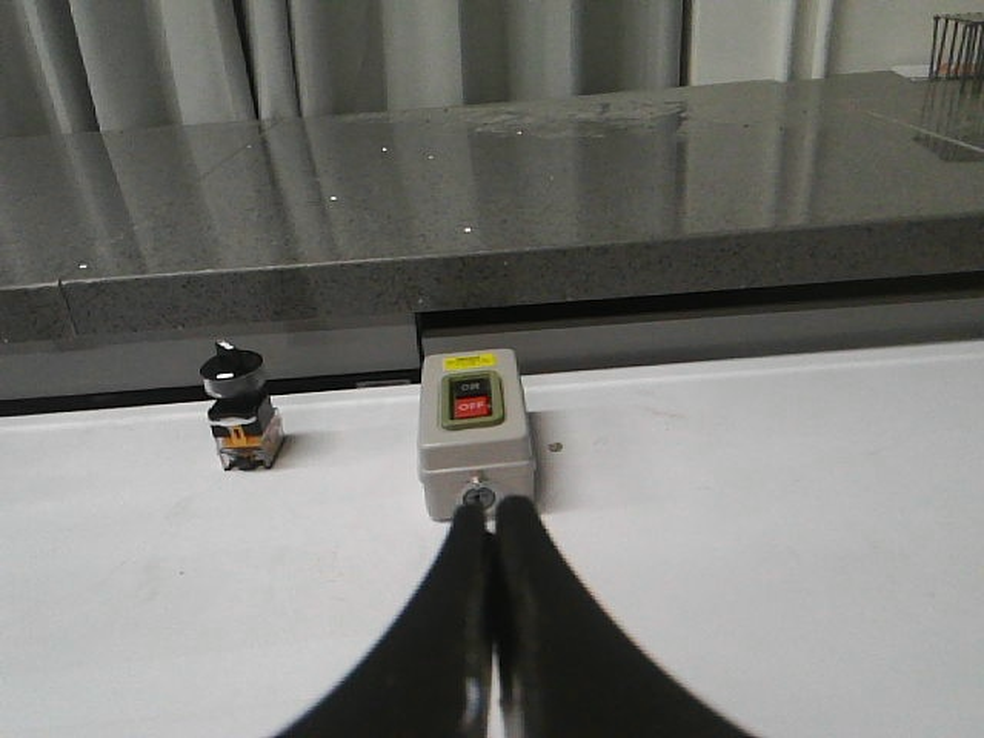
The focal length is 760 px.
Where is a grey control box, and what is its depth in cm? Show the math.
Position in the image: (477, 460)
Edge pixels: (418, 440), (528, 424)
Span in pixels = √((528 - 418)² + (440 - 424)²) = 111 px
Actual span ≈ 5.6 cm
Distance = focal length × actual span / span in pixels = 760 × 5.6 / 111 = 38.3 cm
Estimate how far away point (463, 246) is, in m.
0.498
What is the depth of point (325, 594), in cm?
35.9
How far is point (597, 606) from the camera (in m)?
0.083
